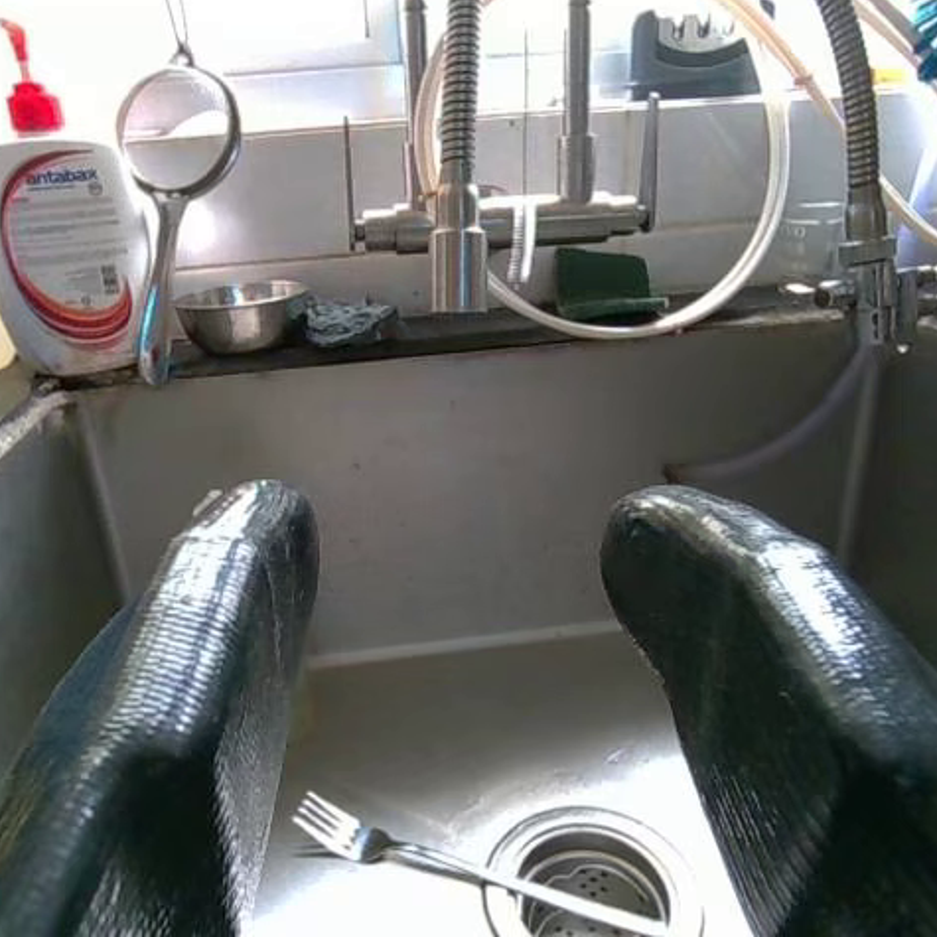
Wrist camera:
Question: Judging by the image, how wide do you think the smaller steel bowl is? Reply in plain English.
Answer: To fit around the smaller steel bowl, the fingers should spread 2.7 in.

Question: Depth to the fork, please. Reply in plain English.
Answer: The camera is separated from the fork by 17.0 in.

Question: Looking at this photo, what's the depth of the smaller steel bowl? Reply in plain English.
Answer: In camera coordinates, the smaller steel bowl has a depth of 18.7 in.

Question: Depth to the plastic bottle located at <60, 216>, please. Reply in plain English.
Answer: The plastic bottle located at <60, 216> sits 17.4 in from the camera.

